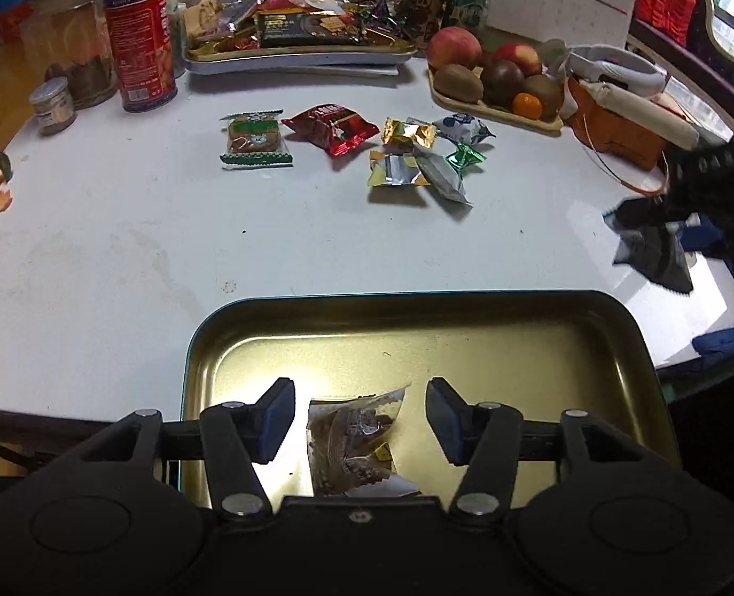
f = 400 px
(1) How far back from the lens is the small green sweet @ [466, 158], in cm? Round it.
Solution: Measured from the camera, the small green sweet @ [466, 158] is 37 cm away.
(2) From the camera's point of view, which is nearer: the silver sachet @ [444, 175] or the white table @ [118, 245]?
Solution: In the depth comparison of the silver sachet @ [444, 175] and the white table @ [118, 245], the closer one is the white table.
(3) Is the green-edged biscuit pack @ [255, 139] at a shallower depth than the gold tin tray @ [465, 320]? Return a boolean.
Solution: False
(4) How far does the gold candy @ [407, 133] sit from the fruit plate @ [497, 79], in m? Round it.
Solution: distance from the fruit plate @ [497, 79] to the gold candy @ [407, 133] is roughly 0.20 m
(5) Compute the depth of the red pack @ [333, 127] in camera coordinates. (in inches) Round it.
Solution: Seen from the camera, the red pack @ [333, 127] lies at a depth of 13 in.
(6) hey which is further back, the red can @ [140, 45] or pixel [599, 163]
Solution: Depth comparison of the red can @ [140, 45] and pixel [599, 163]: the farther is pixel [599, 163].
